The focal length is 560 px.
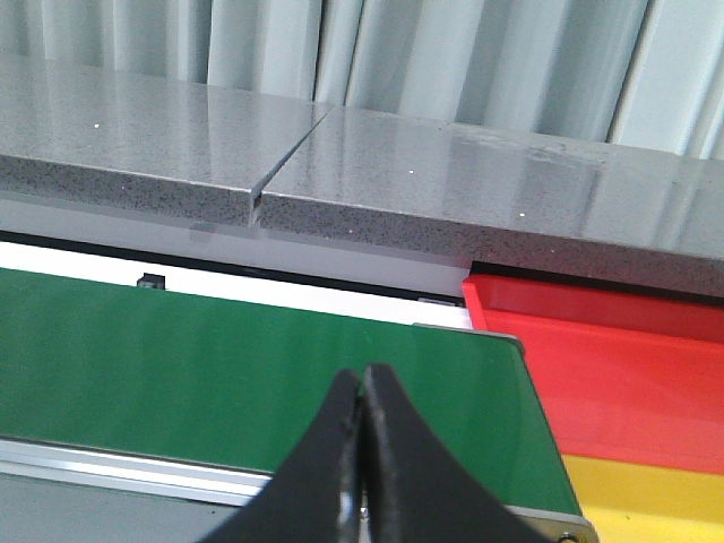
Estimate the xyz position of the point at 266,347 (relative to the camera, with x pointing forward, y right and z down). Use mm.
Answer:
(342, -57, 55)

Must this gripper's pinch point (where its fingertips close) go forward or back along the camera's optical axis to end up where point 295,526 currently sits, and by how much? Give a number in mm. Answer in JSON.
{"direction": "back", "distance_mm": 54}

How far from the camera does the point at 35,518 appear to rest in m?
0.271

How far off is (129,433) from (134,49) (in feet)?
3.511

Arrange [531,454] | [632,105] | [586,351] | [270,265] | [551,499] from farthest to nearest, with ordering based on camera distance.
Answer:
[632,105], [270,265], [586,351], [531,454], [551,499]

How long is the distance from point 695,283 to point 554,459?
13.31 inches

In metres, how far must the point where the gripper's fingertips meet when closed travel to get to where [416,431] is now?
0.031

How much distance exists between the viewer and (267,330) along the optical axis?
1.176 ft

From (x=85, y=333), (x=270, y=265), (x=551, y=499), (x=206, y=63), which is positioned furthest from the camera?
(x=206, y=63)

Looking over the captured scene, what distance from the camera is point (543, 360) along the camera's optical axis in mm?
498

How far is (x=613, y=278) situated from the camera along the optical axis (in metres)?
0.537

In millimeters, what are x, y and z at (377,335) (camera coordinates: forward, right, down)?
(371, 12, 52)

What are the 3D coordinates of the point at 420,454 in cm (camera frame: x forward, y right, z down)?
(7.9, 0.9, 2.8)

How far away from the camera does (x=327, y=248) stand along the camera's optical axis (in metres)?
0.561

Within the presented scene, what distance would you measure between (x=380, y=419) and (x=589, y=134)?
1.149 metres

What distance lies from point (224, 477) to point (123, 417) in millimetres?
61

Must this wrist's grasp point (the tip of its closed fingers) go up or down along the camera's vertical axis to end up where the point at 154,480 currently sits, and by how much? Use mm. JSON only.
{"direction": "down", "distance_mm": 69}

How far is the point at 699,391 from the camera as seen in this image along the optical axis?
48.4 cm

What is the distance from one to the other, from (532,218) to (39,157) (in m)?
0.484

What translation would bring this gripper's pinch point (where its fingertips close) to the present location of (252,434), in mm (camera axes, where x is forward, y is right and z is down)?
(157, -55, 55)

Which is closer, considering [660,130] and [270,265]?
[270,265]

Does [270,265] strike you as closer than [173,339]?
No

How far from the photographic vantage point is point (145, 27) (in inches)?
44.51

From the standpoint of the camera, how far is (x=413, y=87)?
1.133 metres

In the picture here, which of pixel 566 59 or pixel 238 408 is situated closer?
pixel 238 408

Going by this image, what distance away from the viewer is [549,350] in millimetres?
516

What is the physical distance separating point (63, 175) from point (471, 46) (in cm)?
81.1
